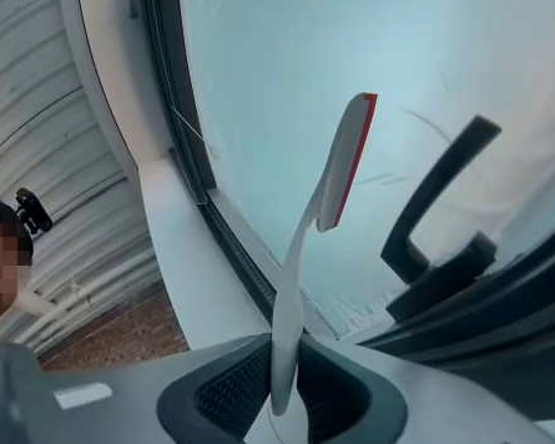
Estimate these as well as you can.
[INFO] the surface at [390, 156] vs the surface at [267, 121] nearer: The surface at [390, 156]
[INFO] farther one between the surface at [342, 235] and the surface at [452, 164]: The surface at [342, 235]
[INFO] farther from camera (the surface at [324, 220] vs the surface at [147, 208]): The surface at [147, 208]
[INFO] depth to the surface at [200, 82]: 44.0 cm
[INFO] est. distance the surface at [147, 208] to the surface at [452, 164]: 106.8 cm
